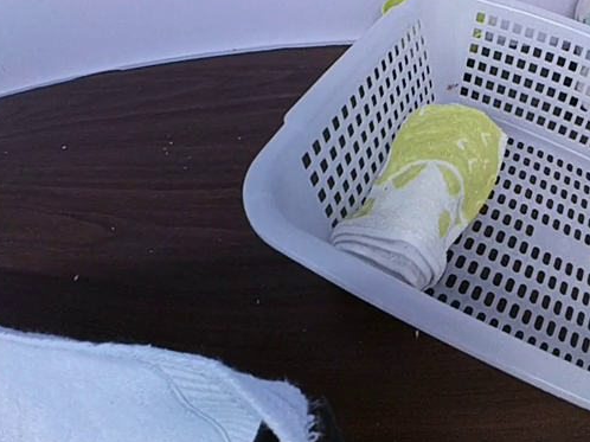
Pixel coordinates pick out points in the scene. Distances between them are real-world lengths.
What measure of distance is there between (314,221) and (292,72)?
0.23 meters

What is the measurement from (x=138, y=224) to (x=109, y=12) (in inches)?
11.73

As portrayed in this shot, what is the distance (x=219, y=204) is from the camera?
12.48 inches

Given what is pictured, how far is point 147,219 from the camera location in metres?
0.32

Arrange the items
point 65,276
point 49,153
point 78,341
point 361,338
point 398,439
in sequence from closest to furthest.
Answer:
point 398,439
point 361,338
point 78,341
point 65,276
point 49,153

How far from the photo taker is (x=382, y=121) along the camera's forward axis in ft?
0.85

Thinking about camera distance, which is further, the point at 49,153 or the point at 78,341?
the point at 49,153

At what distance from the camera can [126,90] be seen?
0.43m

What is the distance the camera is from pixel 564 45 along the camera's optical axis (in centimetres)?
24.2

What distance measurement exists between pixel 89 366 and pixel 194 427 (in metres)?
0.09

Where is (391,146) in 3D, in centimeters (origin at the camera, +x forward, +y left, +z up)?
(26.4, -6.5, 5.0)

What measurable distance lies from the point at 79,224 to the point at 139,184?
0.220 feet

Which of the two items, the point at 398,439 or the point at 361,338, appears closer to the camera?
the point at 398,439

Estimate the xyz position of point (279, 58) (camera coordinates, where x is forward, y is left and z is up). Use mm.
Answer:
(416, 18, 178)

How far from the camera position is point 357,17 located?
1.343 feet

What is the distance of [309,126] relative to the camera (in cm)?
20.6

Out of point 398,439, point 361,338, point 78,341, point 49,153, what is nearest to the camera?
point 398,439

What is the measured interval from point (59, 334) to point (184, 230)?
13.4 centimetres

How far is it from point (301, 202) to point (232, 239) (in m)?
0.10

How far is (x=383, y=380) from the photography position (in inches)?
8.92

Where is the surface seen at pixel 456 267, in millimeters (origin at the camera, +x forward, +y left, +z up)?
(250, -107, -31)

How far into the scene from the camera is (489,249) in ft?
0.83

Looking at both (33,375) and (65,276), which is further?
(65,276)
